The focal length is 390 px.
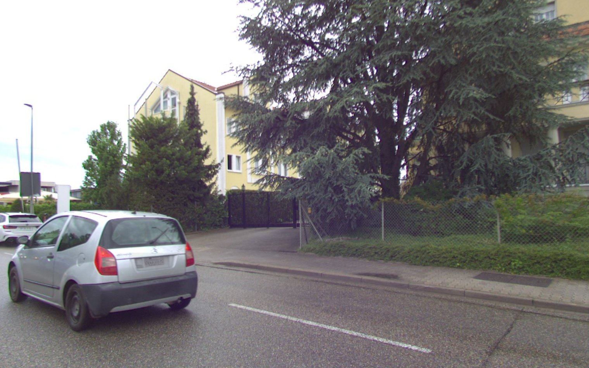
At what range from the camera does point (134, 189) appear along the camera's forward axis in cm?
1751

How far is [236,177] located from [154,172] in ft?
56.9

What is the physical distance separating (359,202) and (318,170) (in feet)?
4.69

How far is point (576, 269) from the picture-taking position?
783 centimetres

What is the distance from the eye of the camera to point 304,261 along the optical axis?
10.8 meters

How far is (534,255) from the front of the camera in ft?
27.1

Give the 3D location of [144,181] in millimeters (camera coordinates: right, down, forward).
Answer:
(-6765, -103, 16928)

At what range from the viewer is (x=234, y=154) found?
3470 centimetres

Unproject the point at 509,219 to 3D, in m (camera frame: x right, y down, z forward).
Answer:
(5.19, 0.86, 9.76)

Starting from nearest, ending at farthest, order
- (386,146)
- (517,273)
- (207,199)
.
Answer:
(517,273), (386,146), (207,199)

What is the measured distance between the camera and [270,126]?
12488 millimetres

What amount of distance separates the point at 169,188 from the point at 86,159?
30.7 metres

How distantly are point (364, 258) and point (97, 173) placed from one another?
143 ft

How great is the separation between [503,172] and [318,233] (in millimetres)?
6268

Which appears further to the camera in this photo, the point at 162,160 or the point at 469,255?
the point at 162,160

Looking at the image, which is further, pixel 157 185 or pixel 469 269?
pixel 157 185

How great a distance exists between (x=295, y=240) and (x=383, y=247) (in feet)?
17.2

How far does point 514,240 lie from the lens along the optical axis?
9.96 metres

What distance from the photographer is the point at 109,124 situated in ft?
147

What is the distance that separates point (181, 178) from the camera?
711 inches

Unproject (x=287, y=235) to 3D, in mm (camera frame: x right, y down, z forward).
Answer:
(-300, 2145, 16334)

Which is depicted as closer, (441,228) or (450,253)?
(450,253)

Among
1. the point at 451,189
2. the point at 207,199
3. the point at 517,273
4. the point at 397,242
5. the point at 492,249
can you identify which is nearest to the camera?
the point at 517,273
